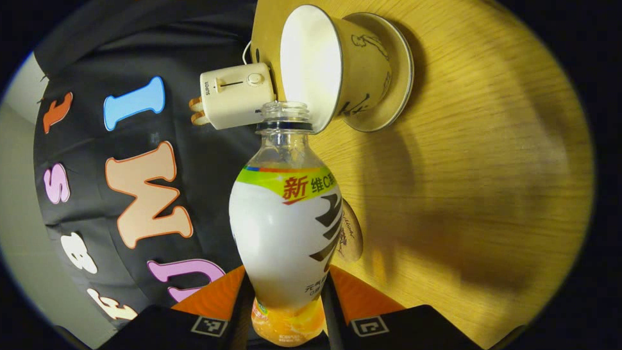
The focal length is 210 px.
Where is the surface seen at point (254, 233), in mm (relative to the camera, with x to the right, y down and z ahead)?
(-24, 28, 83)

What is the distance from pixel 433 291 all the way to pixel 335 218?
0.108 meters

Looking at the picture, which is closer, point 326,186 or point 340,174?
point 326,186

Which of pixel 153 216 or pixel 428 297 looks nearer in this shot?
pixel 428 297

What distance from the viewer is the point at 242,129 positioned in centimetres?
64.7

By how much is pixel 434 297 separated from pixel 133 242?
0.854 m

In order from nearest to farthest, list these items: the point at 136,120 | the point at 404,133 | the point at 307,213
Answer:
the point at 307,213 < the point at 404,133 < the point at 136,120

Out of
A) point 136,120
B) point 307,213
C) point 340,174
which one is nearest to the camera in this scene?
point 307,213

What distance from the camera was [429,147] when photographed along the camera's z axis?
10.0 centimetres

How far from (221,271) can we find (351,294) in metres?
0.695

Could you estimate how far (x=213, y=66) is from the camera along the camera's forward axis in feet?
1.980

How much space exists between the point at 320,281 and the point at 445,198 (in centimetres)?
8.7

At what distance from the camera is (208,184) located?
0.619 meters

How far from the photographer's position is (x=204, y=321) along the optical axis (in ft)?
0.178

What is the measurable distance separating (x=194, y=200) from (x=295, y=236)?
0.646 m

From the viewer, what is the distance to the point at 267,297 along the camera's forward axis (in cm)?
9.7

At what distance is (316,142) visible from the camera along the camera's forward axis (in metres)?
0.255

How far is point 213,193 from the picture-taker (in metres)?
0.623

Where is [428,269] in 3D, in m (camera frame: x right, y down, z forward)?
(0.084, 0.073, 0.113)

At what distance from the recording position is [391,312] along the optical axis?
0.066m

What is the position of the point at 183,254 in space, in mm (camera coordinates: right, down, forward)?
(-445, 318, 570)

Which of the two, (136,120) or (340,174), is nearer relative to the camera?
(340,174)

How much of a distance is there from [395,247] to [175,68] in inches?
34.55
